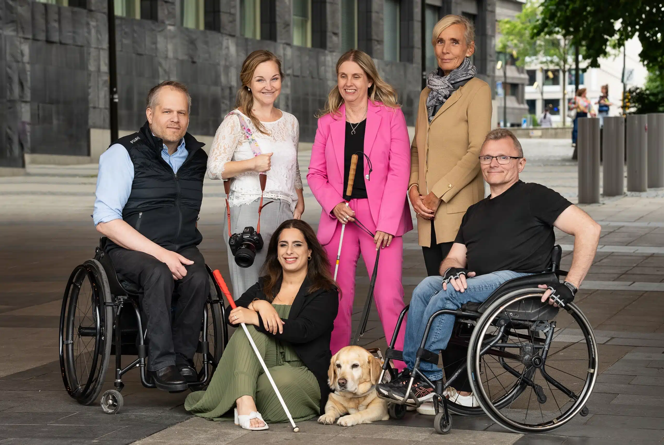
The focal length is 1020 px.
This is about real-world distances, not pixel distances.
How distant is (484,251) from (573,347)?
1972mm

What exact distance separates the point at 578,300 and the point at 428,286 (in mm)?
3977

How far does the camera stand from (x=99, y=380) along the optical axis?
5277mm

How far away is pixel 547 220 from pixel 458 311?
2.13 ft

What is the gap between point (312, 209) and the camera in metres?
17.8

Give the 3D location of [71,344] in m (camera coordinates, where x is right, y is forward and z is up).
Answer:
(-1.46, 5.71, -0.68)

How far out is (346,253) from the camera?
237 inches

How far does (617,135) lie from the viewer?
1898 cm

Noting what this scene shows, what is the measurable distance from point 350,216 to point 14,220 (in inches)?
477

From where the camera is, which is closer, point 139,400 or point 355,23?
point 139,400

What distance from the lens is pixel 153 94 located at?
5.68m

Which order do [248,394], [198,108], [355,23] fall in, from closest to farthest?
[248,394] → [198,108] → [355,23]

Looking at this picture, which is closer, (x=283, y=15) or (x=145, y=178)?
(x=145, y=178)

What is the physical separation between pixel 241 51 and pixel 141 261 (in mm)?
31104

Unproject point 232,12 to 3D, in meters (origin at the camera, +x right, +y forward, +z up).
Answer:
(-3.44, 35.16, 7.24)

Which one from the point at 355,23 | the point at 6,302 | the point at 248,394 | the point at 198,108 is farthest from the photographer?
the point at 355,23

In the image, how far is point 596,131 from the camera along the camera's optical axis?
17.9m

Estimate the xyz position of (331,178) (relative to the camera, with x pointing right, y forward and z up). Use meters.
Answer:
(0.00, 6.02, 0.26)

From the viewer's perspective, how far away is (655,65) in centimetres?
2605

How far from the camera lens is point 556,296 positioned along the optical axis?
15.8ft

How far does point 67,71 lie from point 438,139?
2455 centimetres

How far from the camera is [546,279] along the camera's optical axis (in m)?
4.88
